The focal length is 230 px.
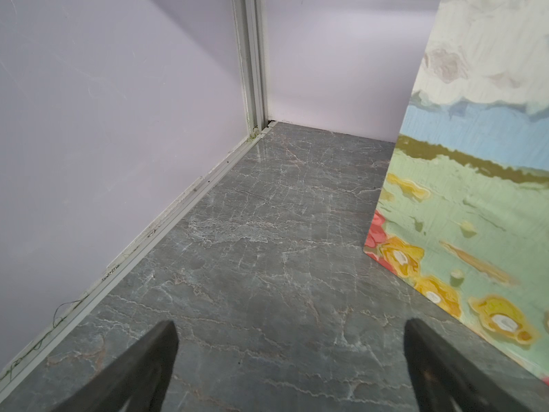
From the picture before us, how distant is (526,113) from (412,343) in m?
0.108

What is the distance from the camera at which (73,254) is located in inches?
10.11

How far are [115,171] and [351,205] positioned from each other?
28.0cm

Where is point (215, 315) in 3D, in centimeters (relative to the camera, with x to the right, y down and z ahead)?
(-5.0, 8.7, 20.1)

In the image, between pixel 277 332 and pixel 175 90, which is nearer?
pixel 277 332

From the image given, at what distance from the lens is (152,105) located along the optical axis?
294 mm

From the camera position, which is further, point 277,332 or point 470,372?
point 277,332

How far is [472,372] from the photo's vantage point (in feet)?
0.210

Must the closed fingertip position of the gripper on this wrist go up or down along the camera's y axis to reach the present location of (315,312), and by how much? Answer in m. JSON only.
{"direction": "down", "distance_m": 0.035}

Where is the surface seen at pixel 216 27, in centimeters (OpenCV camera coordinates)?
(-8.7, -25.2, 35.2)

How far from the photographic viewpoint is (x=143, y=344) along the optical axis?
0.080m

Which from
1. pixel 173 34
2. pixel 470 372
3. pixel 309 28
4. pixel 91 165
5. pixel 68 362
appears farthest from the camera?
pixel 309 28

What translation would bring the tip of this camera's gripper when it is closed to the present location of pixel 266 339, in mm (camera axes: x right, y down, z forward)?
(-10, 49, 90)

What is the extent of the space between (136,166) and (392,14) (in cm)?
39.9

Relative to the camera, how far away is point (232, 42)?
1.274 ft

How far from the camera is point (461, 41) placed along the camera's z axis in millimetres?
105

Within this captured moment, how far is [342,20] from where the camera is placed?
1.139 ft

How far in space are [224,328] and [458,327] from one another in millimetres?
189

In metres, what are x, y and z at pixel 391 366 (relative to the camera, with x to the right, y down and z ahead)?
(0.086, 0.109, 0.166)

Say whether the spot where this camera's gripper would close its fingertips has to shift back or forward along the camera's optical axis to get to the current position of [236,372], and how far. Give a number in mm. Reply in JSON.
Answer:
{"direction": "forward", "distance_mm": 77}

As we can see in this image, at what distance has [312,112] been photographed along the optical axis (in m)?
0.453

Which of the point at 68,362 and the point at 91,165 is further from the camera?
the point at 91,165

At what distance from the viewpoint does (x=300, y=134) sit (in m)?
0.416

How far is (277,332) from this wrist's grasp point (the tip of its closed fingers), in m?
0.104

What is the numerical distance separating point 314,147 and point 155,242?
0.265 metres

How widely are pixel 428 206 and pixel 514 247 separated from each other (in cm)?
4.8

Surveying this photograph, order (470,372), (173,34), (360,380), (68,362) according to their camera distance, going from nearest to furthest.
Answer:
(470,372) < (360,380) < (68,362) < (173,34)
